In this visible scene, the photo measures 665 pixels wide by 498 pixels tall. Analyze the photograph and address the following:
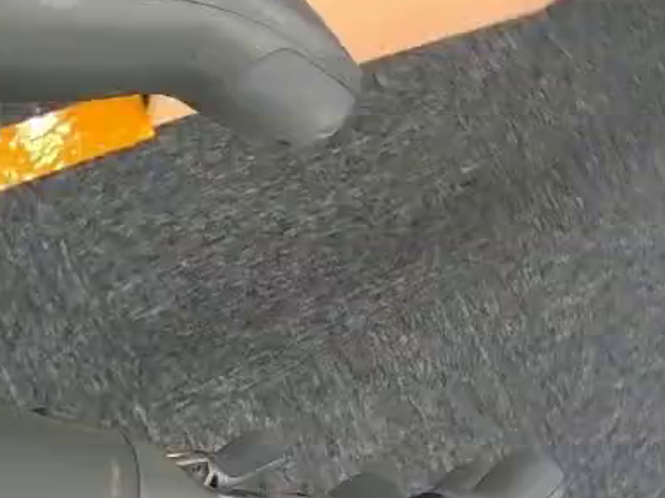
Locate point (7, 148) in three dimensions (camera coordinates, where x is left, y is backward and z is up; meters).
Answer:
(0.346, -0.815, 0.107)

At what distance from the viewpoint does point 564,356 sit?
96.9 cm

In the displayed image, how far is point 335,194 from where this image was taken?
0.92 m

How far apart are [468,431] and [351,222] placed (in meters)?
0.30

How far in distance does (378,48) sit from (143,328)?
0.43m

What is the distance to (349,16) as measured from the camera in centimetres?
77.0

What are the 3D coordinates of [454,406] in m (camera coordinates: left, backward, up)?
(-0.153, -0.915, -0.197)

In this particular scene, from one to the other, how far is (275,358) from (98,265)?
22.2cm

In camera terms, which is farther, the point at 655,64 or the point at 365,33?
the point at 655,64

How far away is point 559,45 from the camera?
103.8cm

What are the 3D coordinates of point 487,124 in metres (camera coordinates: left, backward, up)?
(-0.206, -0.987, 0.165)

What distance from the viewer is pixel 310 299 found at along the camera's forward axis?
2.907ft

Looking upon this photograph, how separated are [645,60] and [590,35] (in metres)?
0.10

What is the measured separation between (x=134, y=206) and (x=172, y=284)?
0.10 m

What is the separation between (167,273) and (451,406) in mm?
378

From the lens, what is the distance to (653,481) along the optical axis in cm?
97.7

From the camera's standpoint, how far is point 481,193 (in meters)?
0.97

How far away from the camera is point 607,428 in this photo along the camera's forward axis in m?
0.97

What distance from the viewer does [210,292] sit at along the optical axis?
0.85m

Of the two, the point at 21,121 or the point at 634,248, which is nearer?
the point at 21,121
